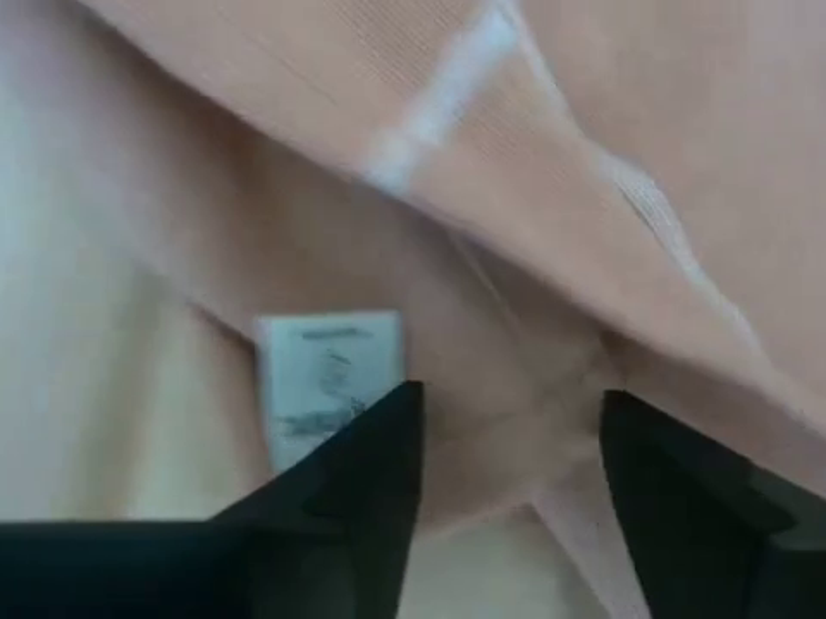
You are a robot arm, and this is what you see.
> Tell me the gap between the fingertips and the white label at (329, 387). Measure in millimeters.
about 36 mm
